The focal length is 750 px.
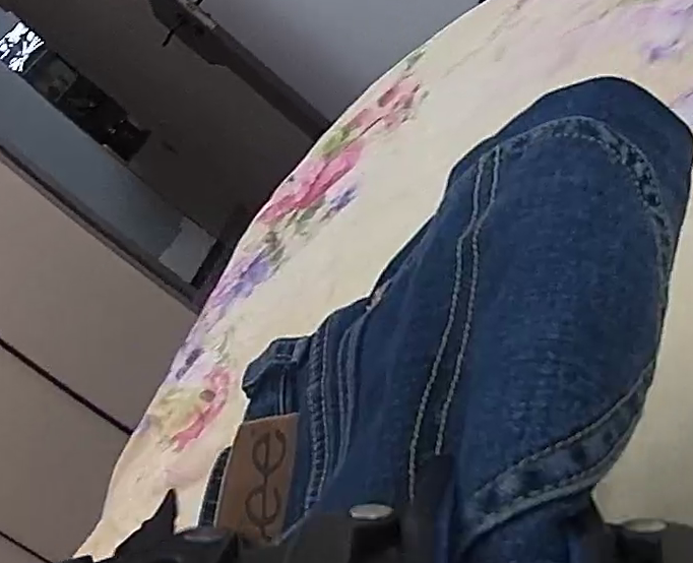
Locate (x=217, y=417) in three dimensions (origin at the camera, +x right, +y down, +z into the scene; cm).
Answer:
(-14.4, 14.6, 82.3)

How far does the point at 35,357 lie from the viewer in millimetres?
1952

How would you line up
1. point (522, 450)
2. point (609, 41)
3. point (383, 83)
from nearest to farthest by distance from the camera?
point (522, 450)
point (609, 41)
point (383, 83)

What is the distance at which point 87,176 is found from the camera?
177.80 inches

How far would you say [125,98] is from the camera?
3086 mm

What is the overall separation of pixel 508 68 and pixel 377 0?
178.5cm

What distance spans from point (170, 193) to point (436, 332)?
4.92 m

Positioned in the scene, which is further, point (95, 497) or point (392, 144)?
point (95, 497)

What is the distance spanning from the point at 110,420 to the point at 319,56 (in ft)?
4.88

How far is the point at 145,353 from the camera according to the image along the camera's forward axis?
2.14 metres

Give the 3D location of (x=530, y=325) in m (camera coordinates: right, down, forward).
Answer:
(0.032, 0.008, 0.130)

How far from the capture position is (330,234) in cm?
90.2

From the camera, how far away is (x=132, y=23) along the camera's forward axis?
8.579ft

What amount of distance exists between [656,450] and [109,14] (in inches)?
108.58

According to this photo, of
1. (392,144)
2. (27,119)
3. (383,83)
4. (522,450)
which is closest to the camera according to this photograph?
(522,450)

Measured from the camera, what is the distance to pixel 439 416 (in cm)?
13.4

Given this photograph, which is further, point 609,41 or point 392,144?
point 392,144

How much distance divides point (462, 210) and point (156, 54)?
277.6 centimetres

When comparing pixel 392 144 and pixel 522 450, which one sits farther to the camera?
pixel 392 144

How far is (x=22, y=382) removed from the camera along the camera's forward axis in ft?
6.27

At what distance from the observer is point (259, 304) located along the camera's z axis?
3.152 feet

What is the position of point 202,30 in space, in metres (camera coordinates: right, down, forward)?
(-0.513, -0.837, 2.470)

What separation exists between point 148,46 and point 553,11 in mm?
2214
